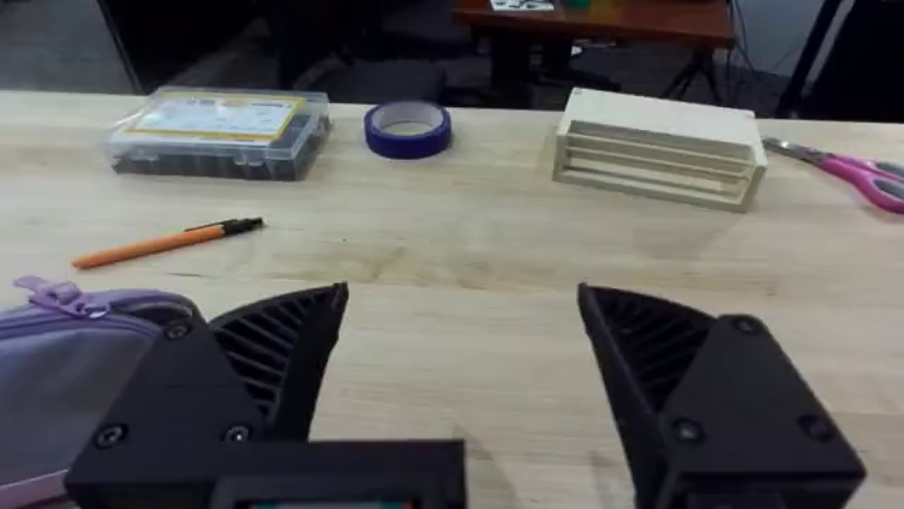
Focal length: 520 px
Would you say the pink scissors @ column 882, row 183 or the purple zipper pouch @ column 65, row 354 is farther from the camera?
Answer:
pink scissors
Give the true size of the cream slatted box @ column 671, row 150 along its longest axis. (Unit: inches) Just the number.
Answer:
7.2
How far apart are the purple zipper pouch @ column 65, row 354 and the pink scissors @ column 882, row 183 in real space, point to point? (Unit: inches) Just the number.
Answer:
26.2
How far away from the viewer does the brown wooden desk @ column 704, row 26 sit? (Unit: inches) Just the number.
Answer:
49.5
